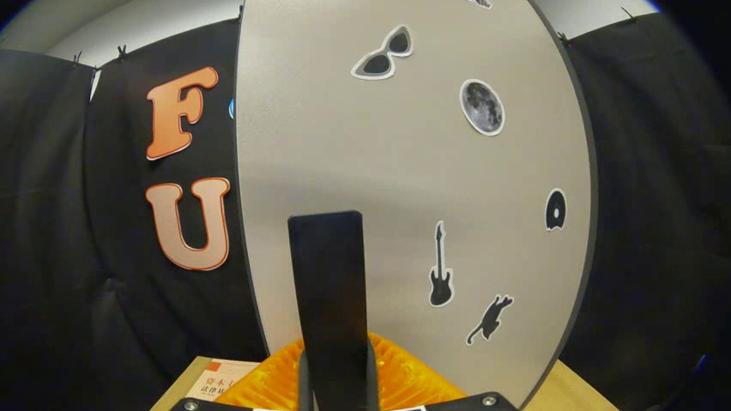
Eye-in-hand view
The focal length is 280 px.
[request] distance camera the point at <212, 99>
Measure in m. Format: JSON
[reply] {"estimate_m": 0.547}
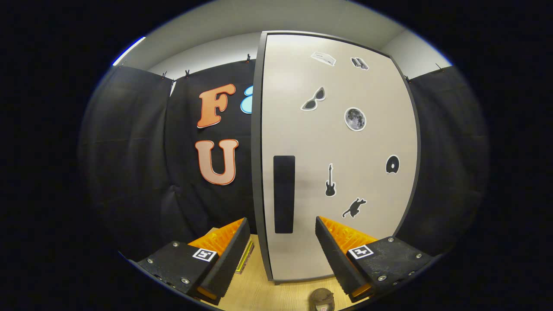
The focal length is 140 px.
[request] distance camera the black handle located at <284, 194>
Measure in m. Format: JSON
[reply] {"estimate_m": 0.273}
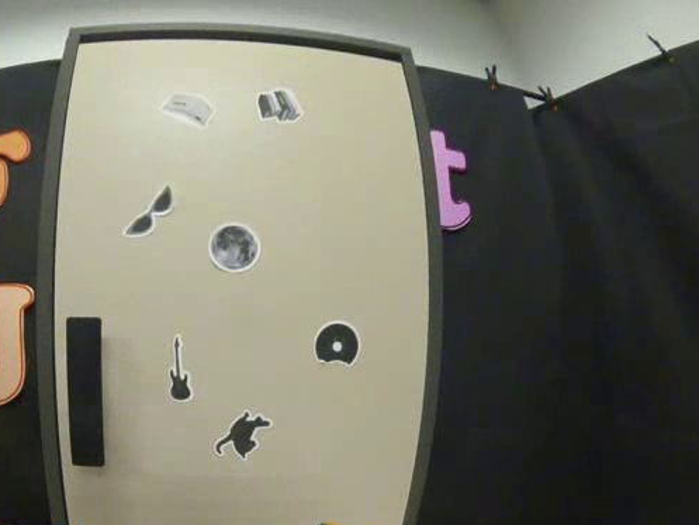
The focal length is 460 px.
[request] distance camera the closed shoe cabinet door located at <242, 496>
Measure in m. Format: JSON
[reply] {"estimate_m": 0.341}
